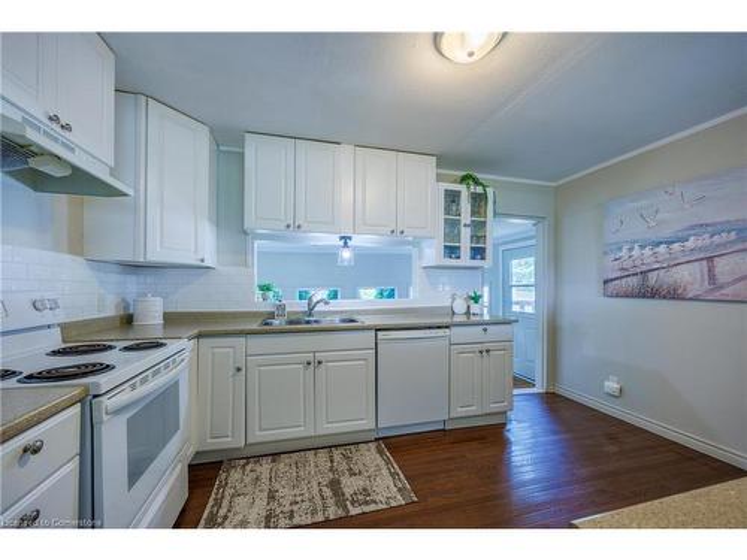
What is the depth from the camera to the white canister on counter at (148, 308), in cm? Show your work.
Edges: (132, 310), (164, 310)
Physical size parallel to the image plane ~ 22.2 cm
Size in pixels = 164 - 132 = 32 px
Focal length ~ 310 px
Distance from the camera = focal length * physical size / size in pixels = 310 * 22.2 / 32 = 215.1 cm
